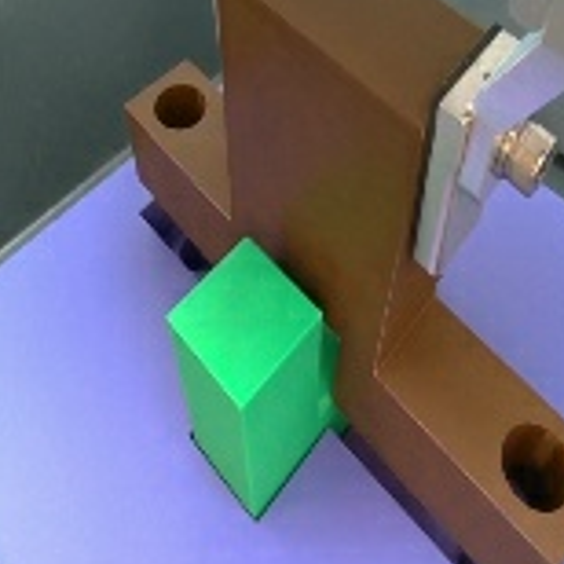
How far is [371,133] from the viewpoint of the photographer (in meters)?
0.114

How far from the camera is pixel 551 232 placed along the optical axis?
0.770 feet

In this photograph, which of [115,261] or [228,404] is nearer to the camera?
[228,404]

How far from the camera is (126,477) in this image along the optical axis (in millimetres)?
190

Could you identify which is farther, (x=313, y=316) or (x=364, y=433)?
(x=364, y=433)

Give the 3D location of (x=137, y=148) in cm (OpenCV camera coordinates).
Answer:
(-5.4, -3.7, 21.4)

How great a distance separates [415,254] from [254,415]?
5.2cm

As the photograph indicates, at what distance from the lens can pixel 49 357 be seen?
0.696 feet

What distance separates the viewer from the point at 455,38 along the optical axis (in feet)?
0.384

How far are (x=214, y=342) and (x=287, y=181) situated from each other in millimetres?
36

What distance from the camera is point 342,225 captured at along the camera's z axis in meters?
0.136

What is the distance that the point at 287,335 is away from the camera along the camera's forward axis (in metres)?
0.150

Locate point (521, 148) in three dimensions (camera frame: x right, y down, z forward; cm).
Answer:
(4.4, -1.9, 10.3)

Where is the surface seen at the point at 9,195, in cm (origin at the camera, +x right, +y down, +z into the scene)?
(-14.2, -3.4, 30.2)

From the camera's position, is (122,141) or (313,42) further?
(122,141)

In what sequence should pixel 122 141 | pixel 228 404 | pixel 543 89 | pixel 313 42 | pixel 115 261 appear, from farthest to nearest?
pixel 122 141
pixel 115 261
pixel 228 404
pixel 313 42
pixel 543 89

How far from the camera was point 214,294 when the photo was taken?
15.7 centimetres

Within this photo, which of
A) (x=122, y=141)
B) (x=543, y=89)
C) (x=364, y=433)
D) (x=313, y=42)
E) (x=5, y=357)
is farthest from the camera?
(x=122, y=141)

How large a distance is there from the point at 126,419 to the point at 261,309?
0.073 m

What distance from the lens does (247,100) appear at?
0.466 ft

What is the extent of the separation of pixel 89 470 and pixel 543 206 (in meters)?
0.196

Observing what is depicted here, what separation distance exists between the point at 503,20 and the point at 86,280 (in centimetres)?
26.8

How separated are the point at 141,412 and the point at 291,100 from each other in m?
0.110
